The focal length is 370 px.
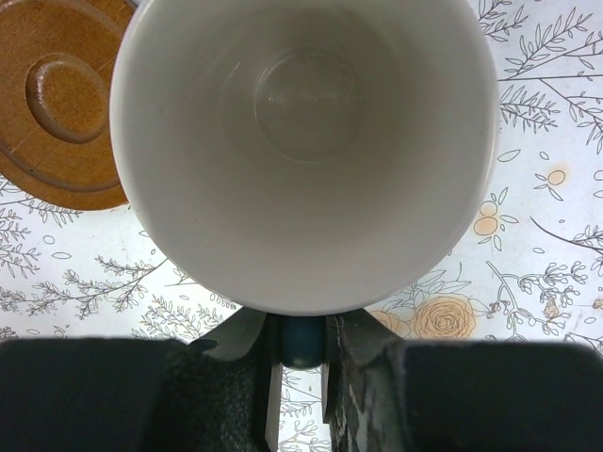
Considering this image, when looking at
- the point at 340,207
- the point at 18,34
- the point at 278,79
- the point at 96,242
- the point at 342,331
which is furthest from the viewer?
the point at 96,242

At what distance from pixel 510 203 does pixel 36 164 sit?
249 mm

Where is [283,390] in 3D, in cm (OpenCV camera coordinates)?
(-1.5, 10.8, 24.7)

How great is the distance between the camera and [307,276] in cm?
9.2

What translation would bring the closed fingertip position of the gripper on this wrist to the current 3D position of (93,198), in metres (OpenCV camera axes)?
(-0.109, -0.035, 0.042)

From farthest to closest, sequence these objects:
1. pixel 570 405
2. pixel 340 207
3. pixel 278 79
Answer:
pixel 278 79 > pixel 340 207 > pixel 570 405

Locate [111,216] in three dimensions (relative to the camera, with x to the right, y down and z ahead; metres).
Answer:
(-0.108, -0.008, 0.206)

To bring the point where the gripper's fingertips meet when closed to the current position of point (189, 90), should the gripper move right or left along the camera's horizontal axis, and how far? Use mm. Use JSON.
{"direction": "left", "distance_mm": 28}

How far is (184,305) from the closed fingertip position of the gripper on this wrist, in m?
0.109

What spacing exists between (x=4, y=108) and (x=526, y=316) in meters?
0.306

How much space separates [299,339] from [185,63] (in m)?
0.079

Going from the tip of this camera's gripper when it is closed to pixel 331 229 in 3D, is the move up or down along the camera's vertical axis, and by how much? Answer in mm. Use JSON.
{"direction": "up", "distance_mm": 19}

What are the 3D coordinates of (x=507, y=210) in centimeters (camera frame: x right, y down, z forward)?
(11.0, -1.1, 19.9)

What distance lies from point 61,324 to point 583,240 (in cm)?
31.7

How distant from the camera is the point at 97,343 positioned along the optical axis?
3.4cm

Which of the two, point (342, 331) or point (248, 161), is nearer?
point (342, 331)

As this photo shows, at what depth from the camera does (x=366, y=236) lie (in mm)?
95

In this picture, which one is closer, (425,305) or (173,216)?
(173,216)

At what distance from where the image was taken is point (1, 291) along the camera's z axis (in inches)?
8.87

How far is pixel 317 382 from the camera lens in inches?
9.62

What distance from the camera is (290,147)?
0.145 m

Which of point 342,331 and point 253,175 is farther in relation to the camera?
point 253,175

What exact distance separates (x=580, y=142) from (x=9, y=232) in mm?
315

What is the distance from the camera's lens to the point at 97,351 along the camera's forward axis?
0.034 metres

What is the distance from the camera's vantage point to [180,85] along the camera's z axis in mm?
89

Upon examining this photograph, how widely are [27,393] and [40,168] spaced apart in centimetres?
19.7

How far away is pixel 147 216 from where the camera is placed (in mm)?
83
